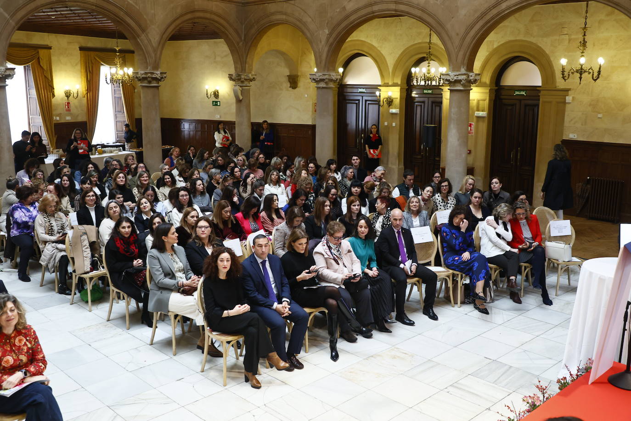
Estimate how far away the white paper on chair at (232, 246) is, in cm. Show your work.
Endpoints: (223, 243), (240, 243)
Physical size ~ 19.4 cm
Size in pixels = 240 - 223 = 17 px
Focal length ~ 590 px
Distance from the camera = focal length * physical size / size in pixels = 590 * 19.4 / 17 = 673.3 cm
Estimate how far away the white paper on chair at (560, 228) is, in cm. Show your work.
Endpoints: (549, 227), (571, 227)
Physical size ~ 28.4 cm
Size in pixels = 571 - 549 = 22 px
Distance from the camera = focal length * physical size / size in pixels = 590 * 28.4 / 22 = 761.6 cm
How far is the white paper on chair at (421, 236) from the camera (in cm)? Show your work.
Endpoints: (412, 236), (432, 233)
Physical size ~ 23.7 cm
Size in pixels = sqrt((432 - 412)**2 + (236 - 233)**2) = 20 px
Distance from the camera = focal length * physical size / size in pixels = 590 * 23.7 / 20 = 699.1 cm
